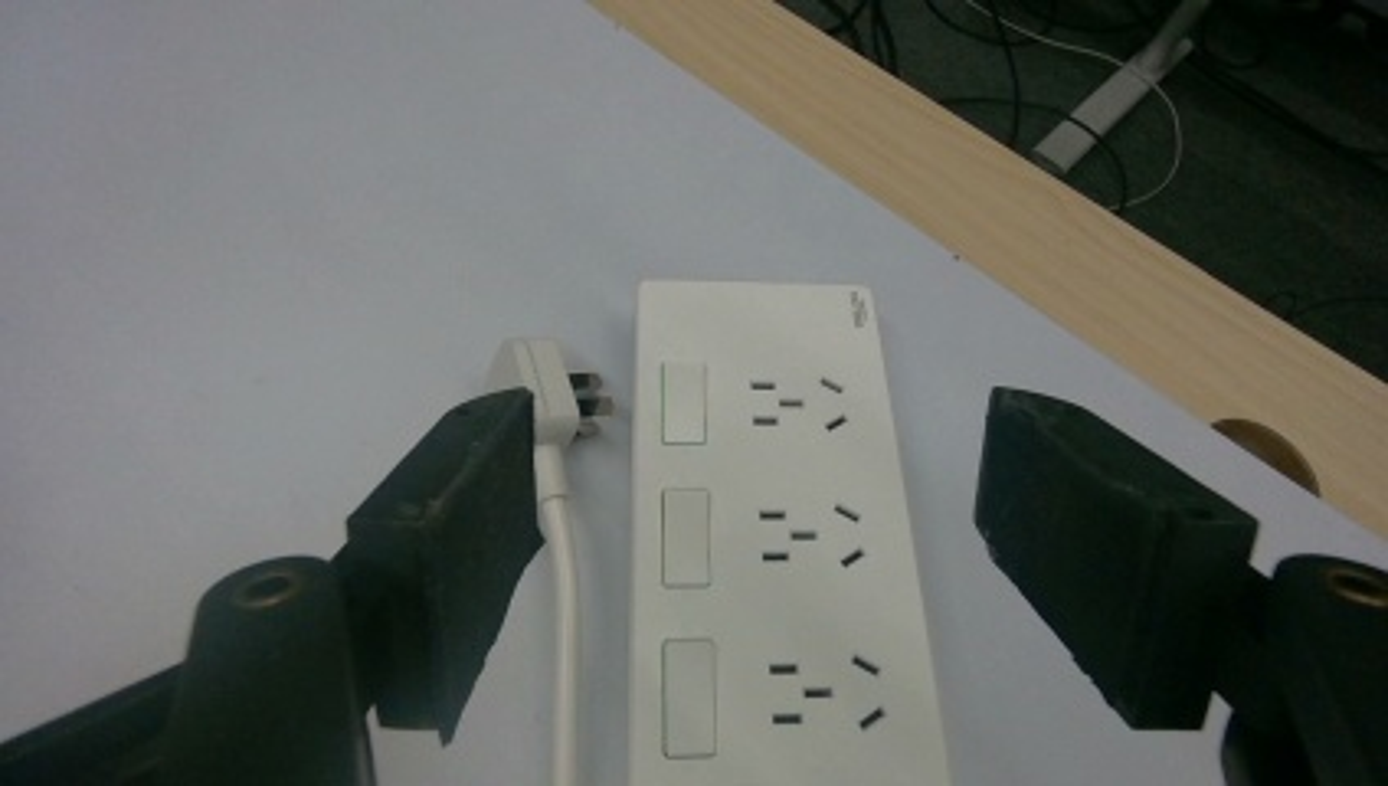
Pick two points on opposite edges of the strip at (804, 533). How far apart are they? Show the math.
Actual size ≈ 8.3 cm
Opposite edges: (633, 533), (908, 533)
Apparent size = 908 - 633 = 275 px
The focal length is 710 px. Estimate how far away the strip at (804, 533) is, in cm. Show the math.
Depth = focal length * actual size / apparent size = 710 * 8.3 / 275 = 21.4 cm
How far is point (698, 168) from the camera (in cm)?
30.9
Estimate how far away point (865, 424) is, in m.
0.232
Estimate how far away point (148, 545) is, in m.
0.221
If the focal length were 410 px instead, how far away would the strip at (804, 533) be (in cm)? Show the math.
Depth = focal length * actual size / apparent size = 410 * 8.3 / 275 = 12.4 cm
